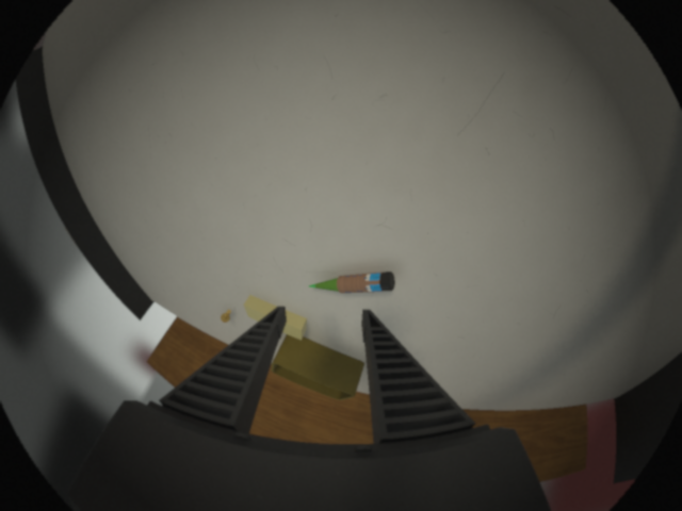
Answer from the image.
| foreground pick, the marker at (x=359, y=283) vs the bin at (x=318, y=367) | the marker |
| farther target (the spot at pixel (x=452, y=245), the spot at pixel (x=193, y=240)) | the spot at pixel (x=193, y=240) |
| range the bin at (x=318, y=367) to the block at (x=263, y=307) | 12.4cm |
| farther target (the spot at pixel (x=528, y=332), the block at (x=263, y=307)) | the block at (x=263, y=307) |
